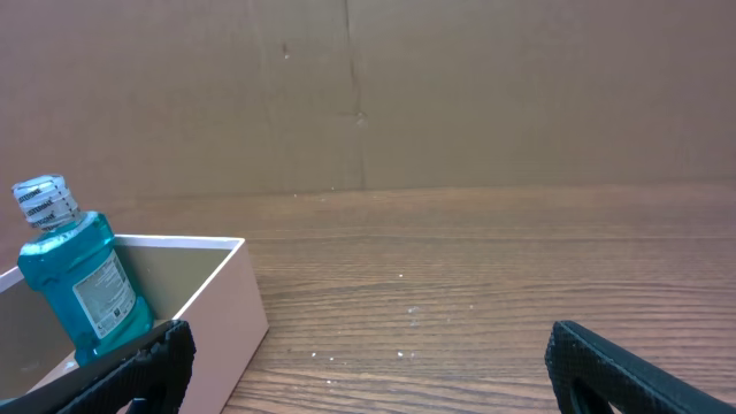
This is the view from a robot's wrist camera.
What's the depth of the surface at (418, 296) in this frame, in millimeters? Its depth is about 385 millimeters.
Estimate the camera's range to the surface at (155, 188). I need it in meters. That's 0.69 meters.
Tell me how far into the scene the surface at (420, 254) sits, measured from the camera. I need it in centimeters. 45 centimeters, roughly.
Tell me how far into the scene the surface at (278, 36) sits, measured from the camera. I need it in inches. It's about 21 inches away.
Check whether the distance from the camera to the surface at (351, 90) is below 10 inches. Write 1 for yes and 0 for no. 0
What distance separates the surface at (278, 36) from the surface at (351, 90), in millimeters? My estimate is 130 millimeters.
